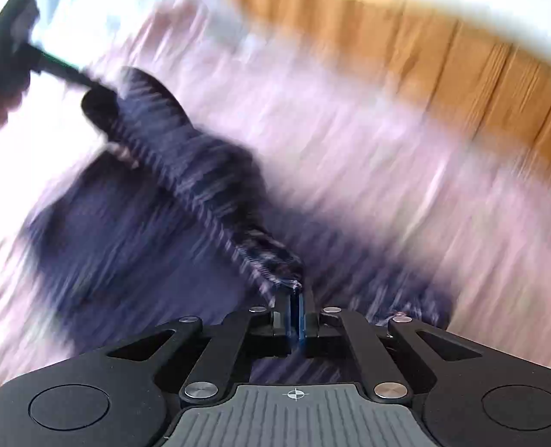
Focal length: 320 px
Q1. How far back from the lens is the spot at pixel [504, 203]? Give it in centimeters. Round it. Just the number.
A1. 35

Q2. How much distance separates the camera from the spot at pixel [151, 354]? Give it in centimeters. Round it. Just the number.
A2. 8

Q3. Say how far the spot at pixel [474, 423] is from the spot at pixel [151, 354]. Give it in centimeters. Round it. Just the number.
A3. 8

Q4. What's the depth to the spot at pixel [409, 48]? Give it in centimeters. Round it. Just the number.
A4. 39

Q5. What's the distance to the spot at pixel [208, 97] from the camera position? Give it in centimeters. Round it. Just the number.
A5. 50

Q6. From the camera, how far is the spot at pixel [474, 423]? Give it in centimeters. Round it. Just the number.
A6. 4

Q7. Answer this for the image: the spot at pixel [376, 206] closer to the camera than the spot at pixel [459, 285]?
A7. no

